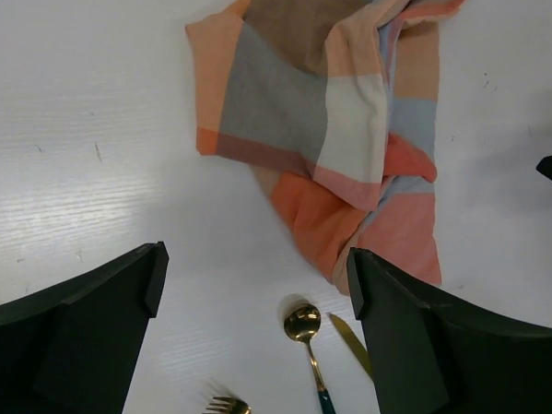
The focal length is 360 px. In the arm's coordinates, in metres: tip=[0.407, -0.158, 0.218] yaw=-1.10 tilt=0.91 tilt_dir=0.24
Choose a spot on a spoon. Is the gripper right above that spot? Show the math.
Spoon: at (306, 326)
Where the gripper would land: (204, 230)
Error right in the picture ≈ 0.103 m
Error up in the picture ≈ -0.097 m
Picture right, in the arm's axes = (cos(yaw), sin(yaw)) = (cos(-1.10), sin(-1.10)) = (0.454, -0.891)
Picture up, in the arm's axes = (-sin(yaw), cos(yaw)) = (0.891, 0.454)
Move = error right * picture right + error up * picture up = 0.103 * (0.454, -0.891) + (-0.097) * (0.891, 0.454) = (-0.040, -0.136) m
Target = tip + move = (0.407, -0.158) + (-0.040, -0.136) = (0.367, -0.294) m
Length of the move = sqrt((-0.040)^2 + (-0.136)^2) = 0.142 m
Lined up (within 0.02 m)? 0.142 >= 0.02, so no
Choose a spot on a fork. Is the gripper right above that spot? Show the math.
Fork: at (232, 411)
Where the gripper would land: (204, 230)
Error right in the picture ≈ 0.030 m
Error up in the picture ≈ -0.181 m
Picture right, in the arm's axes = (cos(yaw), sin(yaw)) = (cos(-1.10), sin(-1.10)) = (0.454, -0.891)
Picture up, in the arm's axes = (-sin(yaw), cos(yaw)) = (0.891, 0.454)
Move = error right * picture right + error up * picture up = 0.030 * (0.454, -0.891) + (-0.181) * (0.891, 0.454) = (-0.148, -0.109) m
Target = tip + move = (0.407, -0.158) + (-0.148, -0.109) = (0.259, -0.267) m
Length of the move = sqrt((-0.148)^2 + (-0.109)^2) = 0.184 m
Lined up (within 0.02 m)? 0.184 >= 0.02, so no
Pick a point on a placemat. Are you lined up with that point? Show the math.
Placemat: at (334, 129)
Where the gripper would land: (204, 230)
Error right in the picture ≈ 0.113 m
Error up in the picture ≈ 0.095 m
Picture right, in the arm's axes = (cos(yaw), sin(yaw)) = (cos(-1.10), sin(-1.10)) = (0.454, -0.891)
Picture up, in the arm's axes = (-sin(yaw), cos(yaw)) = (0.891, 0.454)
Move = error right * picture right + error up * picture up = 0.113 * (0.454, -0.891) + 0.095 * (0.891, 0.454) = (0.136, -0.058) m
Target = tip + move = (0.407, -0.158) + (0.136, -0.058) = (0.543, -0.216) m
Length of the move = sqrt(0.136^2 + (-0.058)^2) = 0.148 m
Lined up (within 0.02 m)? 0.148 >= 0.02, so no
